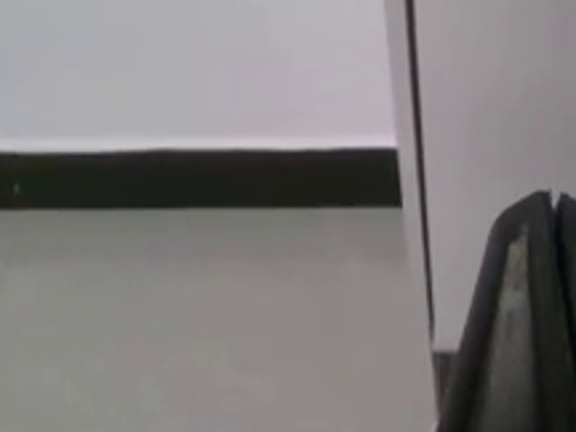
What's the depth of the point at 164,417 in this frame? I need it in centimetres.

60.4cm

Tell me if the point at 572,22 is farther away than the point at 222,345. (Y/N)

N

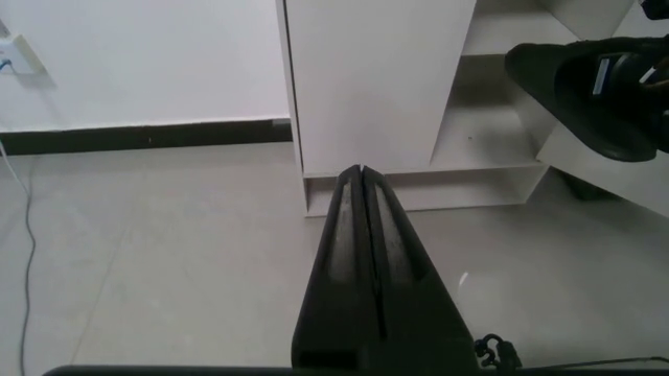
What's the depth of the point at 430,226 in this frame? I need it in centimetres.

63.5cm

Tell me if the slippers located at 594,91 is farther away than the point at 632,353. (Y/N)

N

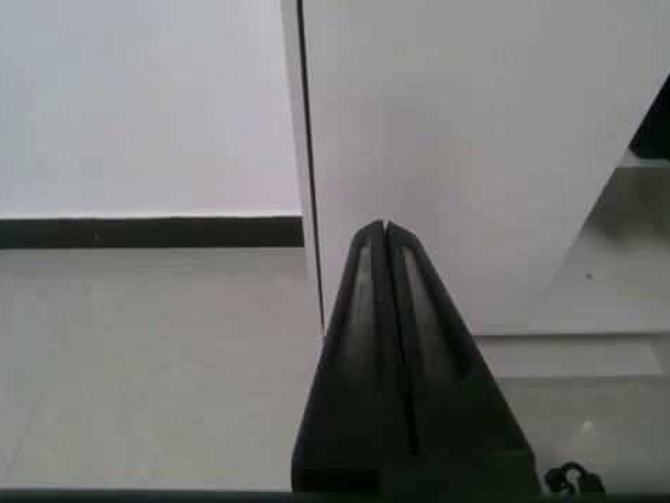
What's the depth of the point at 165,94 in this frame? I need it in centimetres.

49.6cm

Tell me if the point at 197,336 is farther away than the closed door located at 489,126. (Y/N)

Y

